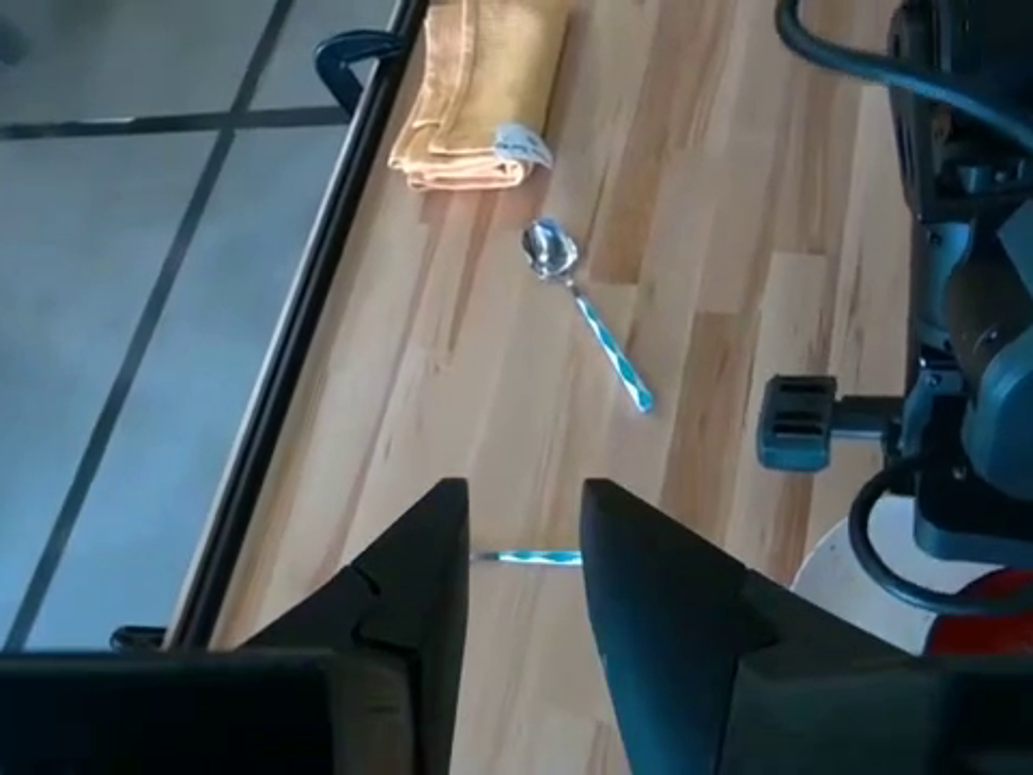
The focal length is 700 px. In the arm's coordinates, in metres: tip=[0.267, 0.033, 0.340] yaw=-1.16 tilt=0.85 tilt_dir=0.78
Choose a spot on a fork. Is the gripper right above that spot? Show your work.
Fork: pixel (530, 554)
Spot straight below the gripper: (723, 657)
Gap right in the image ≈ -0.115 m
Gap up in the image ≈ 0.069 m
Image right, in the arm's axes = (cos(yaw), sin(yaw)) = (cos(-1.16), sin(-1.16)) = (0.399, -0.917)
Image up, in the arm's axes = (-sin(yaw), cos(yaw)) = (0.917, 0.399)
Move = gap right × image right + gap up × image up = -0.115 × (0.399, -0.917) + 0.069 × (0.917, 0.399) = (0.017, 0.133) m
Target = tip + move = (0.267, 0.033) + (0.017, 0.133) = (0.284, 0.166) m
Distance to move = √(0.017² + 0.133²) = 0.134 m
Lined up (within 0.02 m)? 0.134 ≥ 0.02, so no
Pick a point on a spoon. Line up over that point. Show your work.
Spoon: pixel (582, 302)
Spot straight below the gripper: (723, 657)
Gap right in the image ≈ -0.066 m
Gap up in the image ≈ 0.250 m
Image right, in the arm's axes = (cos(yaw), sin(yaw)) = (cos(-1.16), sin(-1.16)) = (0.399, -0.917)
Image up, in the arm's axes = (-sin(yaw), cos(yaw)) = (0.917, 0.399)
Move = gap right × image right + gap up × image up = -0.066 × (0.399, -0.917) + 0.250 × (0.917, 0.399) = (0.203, 0.160) m
Target = tip + move = (0.267, 0.033) + (0.203, 0.160) = (0.470, 0.193) m
Distance to move = √(0.203² + 0.160²) = 0.258 m
Lined up before the move (within 0.02 m)? 0.258 ≥ 0.02, so no
